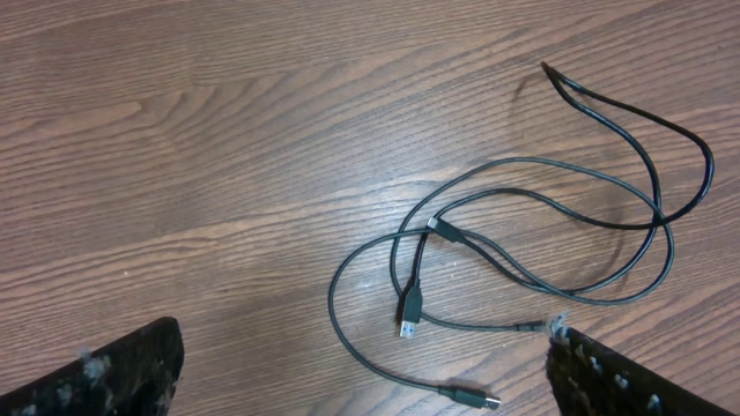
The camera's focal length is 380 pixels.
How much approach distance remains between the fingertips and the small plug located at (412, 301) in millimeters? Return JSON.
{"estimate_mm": 170}

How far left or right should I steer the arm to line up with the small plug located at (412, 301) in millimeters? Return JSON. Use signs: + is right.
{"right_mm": 33}

